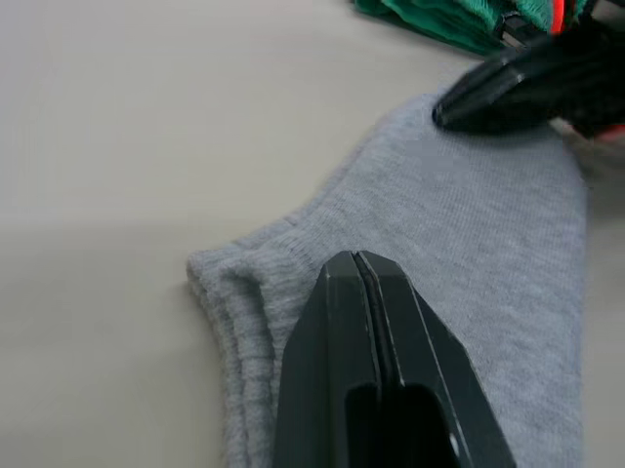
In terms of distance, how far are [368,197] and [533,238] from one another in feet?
0.194

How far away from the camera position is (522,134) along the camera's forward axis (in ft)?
0.537

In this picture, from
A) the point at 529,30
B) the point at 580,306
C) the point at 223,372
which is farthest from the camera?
the point at 529,30

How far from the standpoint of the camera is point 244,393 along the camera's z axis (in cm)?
7.8

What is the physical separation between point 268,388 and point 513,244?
93 millimetres

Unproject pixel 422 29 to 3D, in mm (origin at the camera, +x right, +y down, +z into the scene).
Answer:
(72, -132, 247)

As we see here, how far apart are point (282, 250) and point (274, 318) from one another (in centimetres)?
1.7

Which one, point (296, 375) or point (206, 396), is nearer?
point (296, 375)

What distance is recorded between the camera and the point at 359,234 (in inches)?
4.36

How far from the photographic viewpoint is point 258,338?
0.271 feet

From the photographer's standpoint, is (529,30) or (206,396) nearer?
(206,396)

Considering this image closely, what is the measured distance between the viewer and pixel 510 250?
0.123 meters

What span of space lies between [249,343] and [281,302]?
0.011 metres

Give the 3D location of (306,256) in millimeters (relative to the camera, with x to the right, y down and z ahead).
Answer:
(-1, 6, 92)

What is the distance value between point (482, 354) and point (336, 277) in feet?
0.165

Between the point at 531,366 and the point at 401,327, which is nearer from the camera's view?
the point at 401,327

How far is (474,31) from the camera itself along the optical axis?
244 mm

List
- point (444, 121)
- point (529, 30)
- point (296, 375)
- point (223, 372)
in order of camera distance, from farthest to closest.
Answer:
point (529, 30)
point (444, 121)
point (223, 372)
point (296, 375)

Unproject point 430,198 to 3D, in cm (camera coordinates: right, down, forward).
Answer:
(4.0, -1.2, 12.9)

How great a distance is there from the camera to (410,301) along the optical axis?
0.070 m

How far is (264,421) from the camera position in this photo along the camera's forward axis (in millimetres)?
73

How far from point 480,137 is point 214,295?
0.416 ft

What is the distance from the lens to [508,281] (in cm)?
11.5
